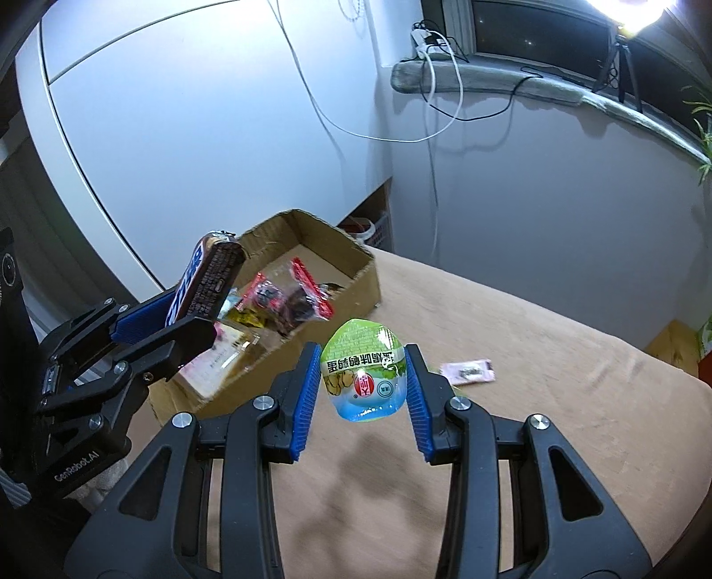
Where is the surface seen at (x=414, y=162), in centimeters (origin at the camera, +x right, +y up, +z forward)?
(14.9, 31.2, 66.2)

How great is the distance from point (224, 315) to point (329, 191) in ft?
1.246

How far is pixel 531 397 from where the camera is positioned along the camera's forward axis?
0.639 feet

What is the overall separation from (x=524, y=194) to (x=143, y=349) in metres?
0.686

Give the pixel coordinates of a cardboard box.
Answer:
[356,267]

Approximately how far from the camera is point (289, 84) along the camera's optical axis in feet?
1.207

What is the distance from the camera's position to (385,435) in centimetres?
20.3

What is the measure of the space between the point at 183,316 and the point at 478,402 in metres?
0.227

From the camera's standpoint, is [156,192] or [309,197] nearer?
[156,192]

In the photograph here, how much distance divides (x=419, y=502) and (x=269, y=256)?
1.081 ft

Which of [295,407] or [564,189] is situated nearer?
[295,407]

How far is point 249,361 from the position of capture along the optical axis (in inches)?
9.37

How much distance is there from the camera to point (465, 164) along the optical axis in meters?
0.577

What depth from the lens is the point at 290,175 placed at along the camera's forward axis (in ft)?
1.509

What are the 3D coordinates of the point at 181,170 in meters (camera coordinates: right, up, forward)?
(-0.239, 0.150, 0.295)

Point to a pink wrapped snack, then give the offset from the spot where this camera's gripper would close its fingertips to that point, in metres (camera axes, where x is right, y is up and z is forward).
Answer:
[467, 372], offset (0.096, -0.044, 0.091)

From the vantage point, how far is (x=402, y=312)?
28.0 cm

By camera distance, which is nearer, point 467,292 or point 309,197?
point 467,292

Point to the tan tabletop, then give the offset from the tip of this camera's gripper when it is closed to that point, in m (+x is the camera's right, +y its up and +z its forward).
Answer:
(575,401), offset (0.202, -0.075, 0.048)

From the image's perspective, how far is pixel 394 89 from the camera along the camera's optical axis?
51.2cm
